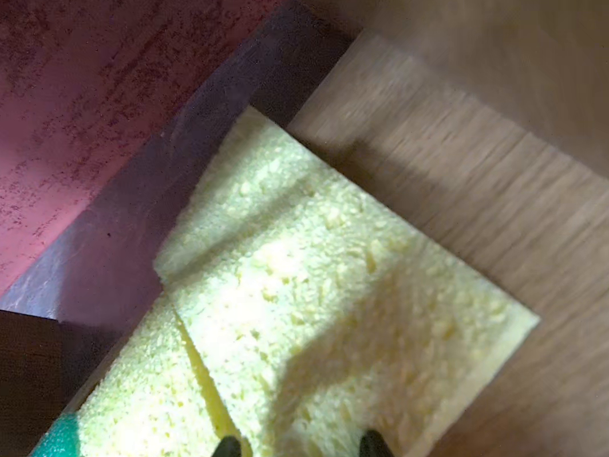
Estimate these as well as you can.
[request] What's the depth to the bright yellow foam sponge at <335, 305>, in centimetres?
[reply] 10.7 cm
[request] For this image, determine the depth of the surface at <410, 308>. [centimetres]
[reply] 9.8 cm
[request] Tell me the distance between the camera and the surface at <6, 39>. [centimetres]
[reply] 27.1 cm
